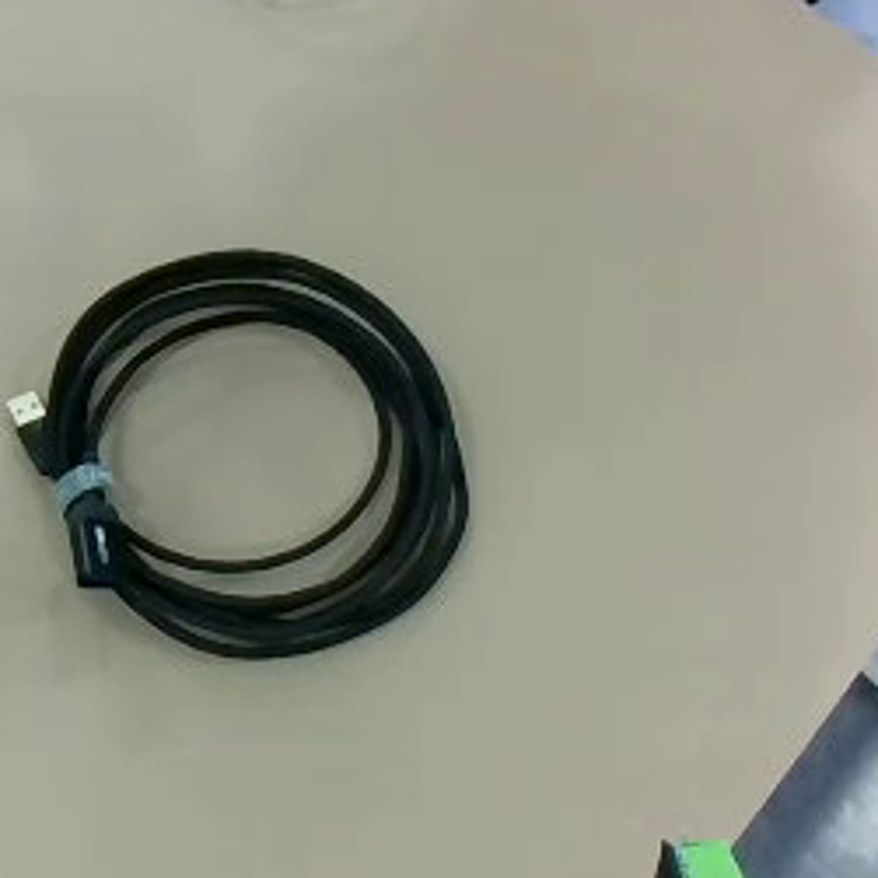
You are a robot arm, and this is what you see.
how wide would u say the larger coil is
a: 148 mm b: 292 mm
a
